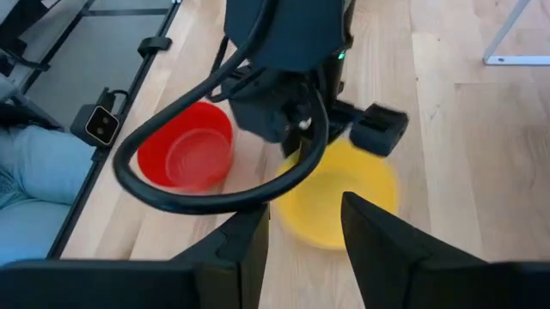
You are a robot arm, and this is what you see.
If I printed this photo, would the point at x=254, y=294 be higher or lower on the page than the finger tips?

Lower.

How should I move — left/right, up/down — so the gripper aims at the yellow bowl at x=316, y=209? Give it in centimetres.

Right 3.4cm / down 10.7cm.

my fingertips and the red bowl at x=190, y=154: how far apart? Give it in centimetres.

Approx. 29.2cm.

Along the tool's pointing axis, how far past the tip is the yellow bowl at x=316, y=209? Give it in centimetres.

Approx. 17.4cm.

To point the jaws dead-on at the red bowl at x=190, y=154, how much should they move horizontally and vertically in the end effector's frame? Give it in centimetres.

Left 12.6cm / down 7.3cm.

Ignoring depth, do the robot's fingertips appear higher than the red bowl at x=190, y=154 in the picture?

No.

